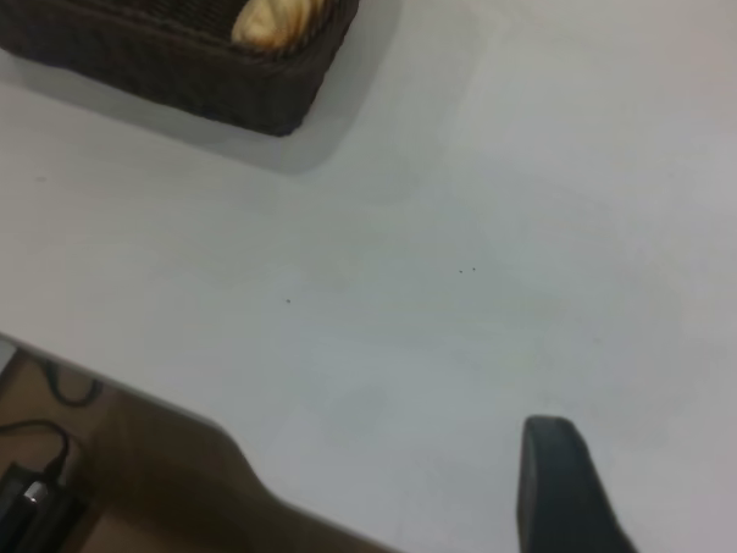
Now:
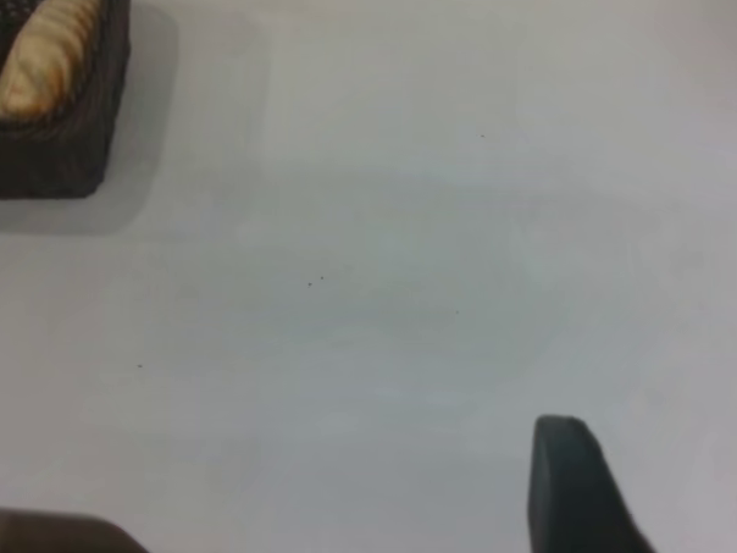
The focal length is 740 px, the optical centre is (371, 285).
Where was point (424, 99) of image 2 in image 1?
[626, 123]
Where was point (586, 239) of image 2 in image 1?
out of view
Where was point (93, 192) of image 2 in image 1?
[289, 134]
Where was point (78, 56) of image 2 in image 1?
[318, 4]
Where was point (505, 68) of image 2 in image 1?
[719, 113]
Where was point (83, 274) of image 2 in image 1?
[262, 205]
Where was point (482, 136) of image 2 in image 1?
[677, 173]
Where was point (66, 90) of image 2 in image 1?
[300, 33]
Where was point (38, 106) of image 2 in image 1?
[273, 40]
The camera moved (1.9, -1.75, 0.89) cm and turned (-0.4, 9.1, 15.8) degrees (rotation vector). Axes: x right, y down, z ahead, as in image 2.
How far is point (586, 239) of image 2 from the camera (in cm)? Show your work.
Match in image 1: out of view, so can't triangulate
Depth by eye ≈ 49.1 cm
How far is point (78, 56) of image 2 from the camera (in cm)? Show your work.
Match in image 1: (318, 4)
Lens distortion: small
With the camera's turn undone = (318, 4) rotated by (0.4, -9.1, -15.8) degrees = (120, 31)
Disparity in x = 120 - 78 = 42 px
Pixels from centre = 120 - 371 = -251 px
Depth = (focal length * move right - pixels from centre * move ahead) / disparity = (740 * 1.9 - (-251) * 0.89) / 42 = (1406 - (-223.39)) / 42 = 1629.39 / 42 = 38.8 cm
